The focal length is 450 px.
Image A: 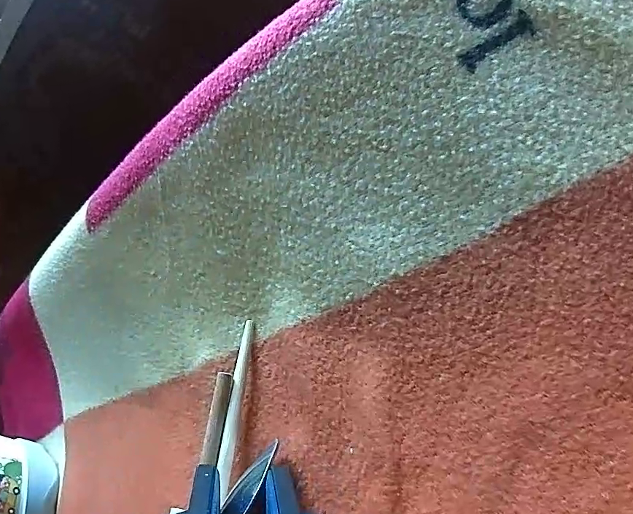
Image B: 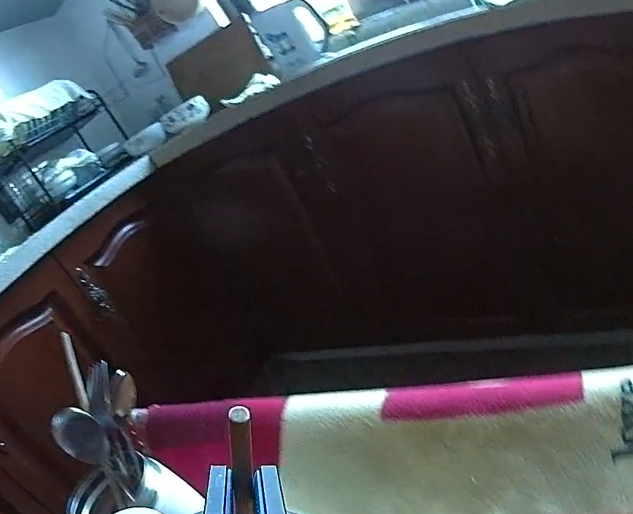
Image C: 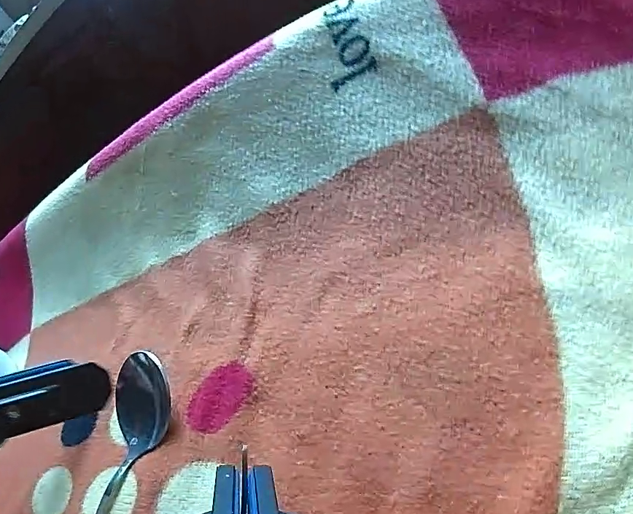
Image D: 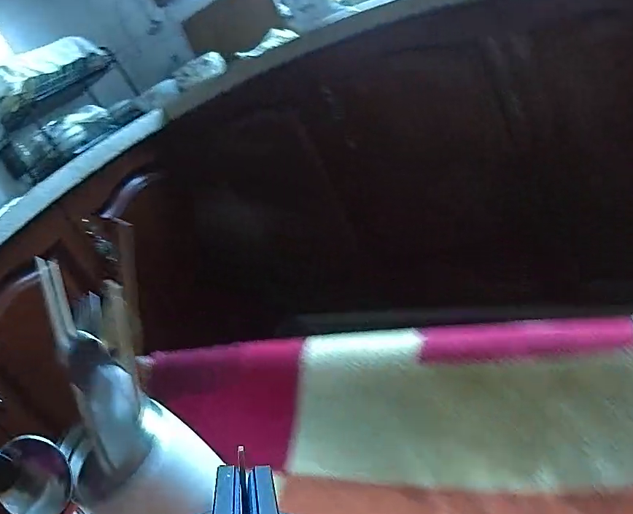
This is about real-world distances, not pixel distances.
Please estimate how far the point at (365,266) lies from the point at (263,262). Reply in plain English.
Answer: Between the point at (365,266) and the point at (263,262), the distance is 0.302 m.
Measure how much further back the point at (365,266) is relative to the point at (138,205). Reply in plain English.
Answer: From the camera, the point at (365,266) is more distant than the point at (138,205) by 0.164 m.
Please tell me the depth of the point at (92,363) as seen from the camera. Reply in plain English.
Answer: Relative to the camera, the point at (92,363) sits at a depth of 0.266 m.
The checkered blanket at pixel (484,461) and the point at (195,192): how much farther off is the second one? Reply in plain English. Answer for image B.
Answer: Seen from the camera, the point at (195,192) lies further off than the checkered blanket at pixel (484,461) by about 0.857 m.
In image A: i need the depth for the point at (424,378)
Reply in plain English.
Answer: The scene depth at the point at (424,378) is 0.111 m.
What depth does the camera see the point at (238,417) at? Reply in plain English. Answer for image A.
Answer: Relative to the camera, the point at (238,417) sits at a depth of 0.142 m.
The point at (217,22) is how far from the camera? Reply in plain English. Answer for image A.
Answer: From where the picture was taken, the point at (217,22) is about 0.763 m away.
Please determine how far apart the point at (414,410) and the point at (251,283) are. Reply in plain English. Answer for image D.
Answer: The distance from the point at (414,410) to the point at (251,283) is 1.044 m.
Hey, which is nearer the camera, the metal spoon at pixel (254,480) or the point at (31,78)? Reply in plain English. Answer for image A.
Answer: Checking the metal spoon at pixel (254,480) against the point at (31,78), the one with less depth is the metal spoon at pixel (254,480).
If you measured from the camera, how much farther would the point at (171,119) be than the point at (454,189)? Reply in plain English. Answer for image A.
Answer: The depth of the point at (171,119) exceeds that of the point at (454,189) by 0.061 m.
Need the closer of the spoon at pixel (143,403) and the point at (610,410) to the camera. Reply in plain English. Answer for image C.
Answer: Comparing the spoon at pixel (143,403) and the point at (610,410), the smaller distance from the camera belongs to the point at (610,410).
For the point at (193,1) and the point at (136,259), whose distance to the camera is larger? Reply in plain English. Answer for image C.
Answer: As for the point at (193,1) and the point at (136,259), the farther away is the point at (193,1).
